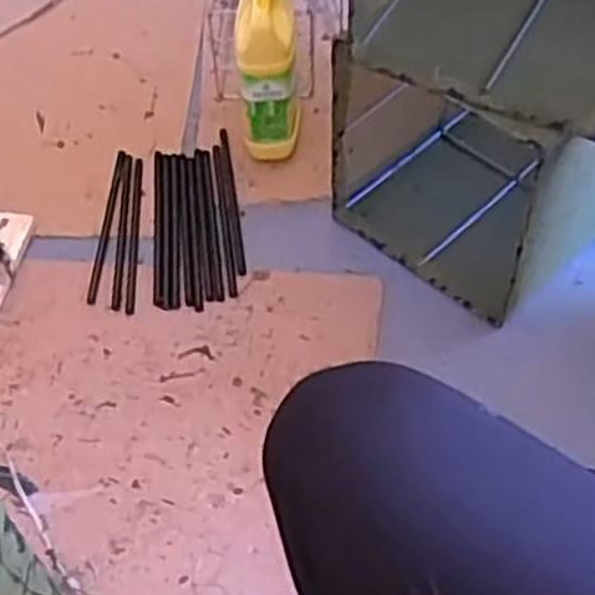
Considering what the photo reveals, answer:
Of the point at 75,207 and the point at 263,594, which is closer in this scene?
the point at 263,594

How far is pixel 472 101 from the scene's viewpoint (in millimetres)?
897

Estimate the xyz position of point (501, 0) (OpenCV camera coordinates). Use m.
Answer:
(0.209, -0.304, 0.993)

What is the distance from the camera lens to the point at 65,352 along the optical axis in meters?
1.06

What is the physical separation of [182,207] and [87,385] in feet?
0.95

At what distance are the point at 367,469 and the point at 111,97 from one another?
987 millimetres

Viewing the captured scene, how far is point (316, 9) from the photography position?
1.41 metres

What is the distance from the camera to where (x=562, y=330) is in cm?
105.9

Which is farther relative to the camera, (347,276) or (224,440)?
(347,276)

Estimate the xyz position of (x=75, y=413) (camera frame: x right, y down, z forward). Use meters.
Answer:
(-0.251, 0.131, 0.997)

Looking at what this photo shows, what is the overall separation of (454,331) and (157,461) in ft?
1.23

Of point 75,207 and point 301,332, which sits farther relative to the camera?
point 75,207

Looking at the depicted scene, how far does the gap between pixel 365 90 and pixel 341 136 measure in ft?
0.24

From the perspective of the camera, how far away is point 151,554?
890mm

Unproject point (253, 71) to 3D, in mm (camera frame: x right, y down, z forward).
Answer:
(-55, -267, 1118)

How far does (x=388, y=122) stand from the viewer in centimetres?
109.2

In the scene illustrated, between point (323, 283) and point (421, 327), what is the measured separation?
131mm

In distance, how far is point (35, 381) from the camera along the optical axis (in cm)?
103.2

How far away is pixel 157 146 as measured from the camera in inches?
49.40

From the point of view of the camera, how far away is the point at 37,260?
115.3 centimetres

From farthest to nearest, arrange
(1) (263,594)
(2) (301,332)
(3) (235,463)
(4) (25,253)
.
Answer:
(4) (25,253) → (2) (301,332) → (3) (235,463) → (1) (263,594)

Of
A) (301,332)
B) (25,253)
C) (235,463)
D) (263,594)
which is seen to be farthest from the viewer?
(25,253)

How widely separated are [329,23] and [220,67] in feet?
0.68
